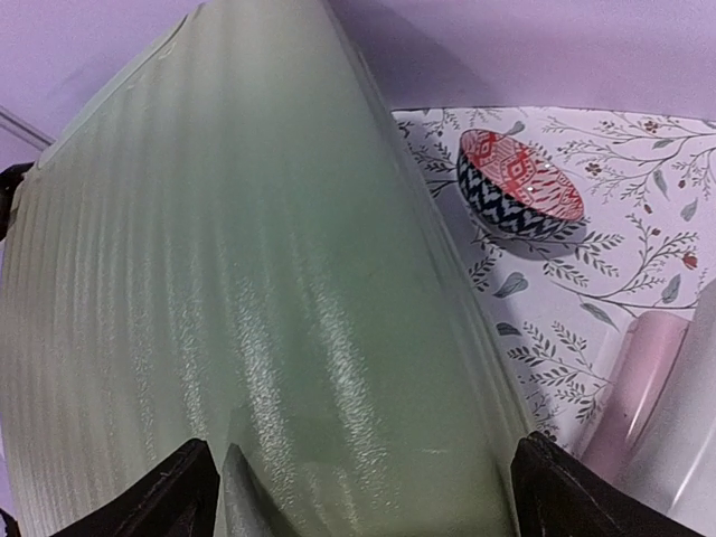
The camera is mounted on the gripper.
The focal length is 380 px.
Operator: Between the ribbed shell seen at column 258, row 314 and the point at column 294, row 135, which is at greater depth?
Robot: The point at column 294, row 135.
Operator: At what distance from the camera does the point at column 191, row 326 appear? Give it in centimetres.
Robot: 11.9 centimetres.
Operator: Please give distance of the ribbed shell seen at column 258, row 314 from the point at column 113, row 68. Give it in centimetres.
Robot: 50.9 centimetres.
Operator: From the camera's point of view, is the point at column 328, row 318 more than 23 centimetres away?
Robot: No.
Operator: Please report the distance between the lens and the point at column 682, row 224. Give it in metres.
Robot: 0.260 metres.
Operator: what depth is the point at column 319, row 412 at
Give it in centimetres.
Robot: 9.1 centimetres.
